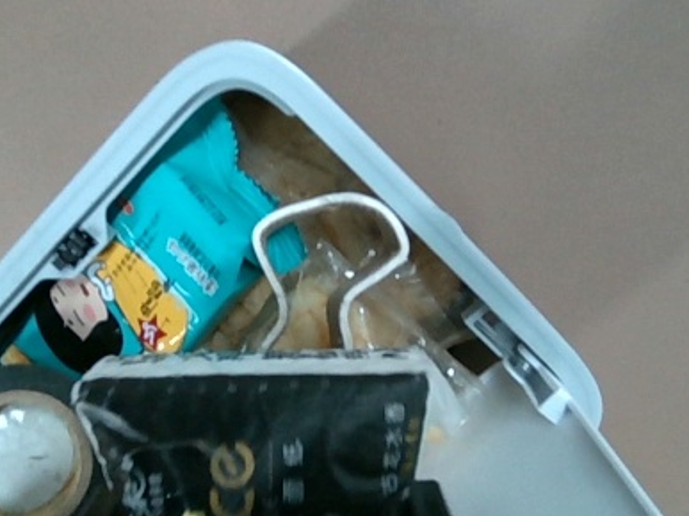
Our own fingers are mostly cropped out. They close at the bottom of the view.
Q1. how far is the black packet near (260, 495) away from the gripper tips
No need to be exact.
A1. about 3 centimetres

